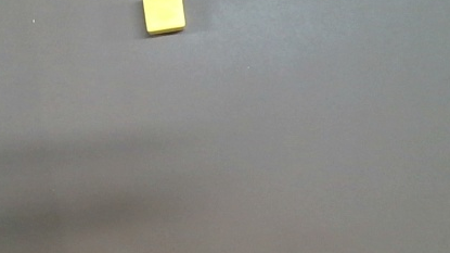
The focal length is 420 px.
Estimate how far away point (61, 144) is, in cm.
63.0
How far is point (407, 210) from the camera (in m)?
0.626
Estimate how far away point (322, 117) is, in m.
0.604
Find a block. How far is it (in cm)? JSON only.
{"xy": [164, 10], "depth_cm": 54.3}
